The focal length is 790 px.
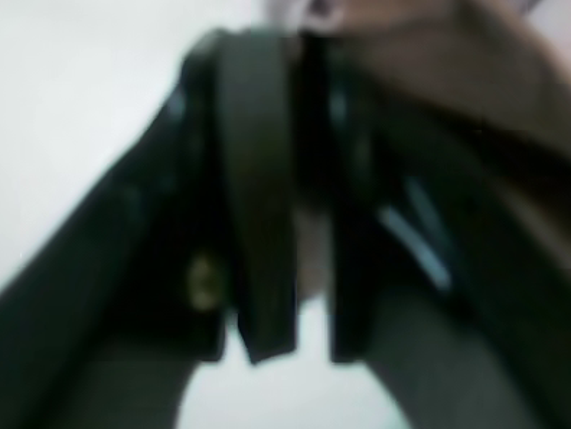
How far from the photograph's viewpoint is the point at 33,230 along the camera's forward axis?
33.2 cm

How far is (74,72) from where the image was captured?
1.176ft

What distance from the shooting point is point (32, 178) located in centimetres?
34.3

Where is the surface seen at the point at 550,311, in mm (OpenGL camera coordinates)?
(23, -8, -69)

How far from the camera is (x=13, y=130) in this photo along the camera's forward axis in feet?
1.17

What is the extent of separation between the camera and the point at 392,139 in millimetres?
91

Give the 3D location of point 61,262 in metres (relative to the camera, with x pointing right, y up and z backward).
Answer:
(-0.021, -0.004, -0.075)

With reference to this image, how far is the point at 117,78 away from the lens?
350 millimetres

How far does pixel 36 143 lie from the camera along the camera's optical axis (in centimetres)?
35.0

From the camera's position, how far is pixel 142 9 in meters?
0.36

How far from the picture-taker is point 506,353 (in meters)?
0.06
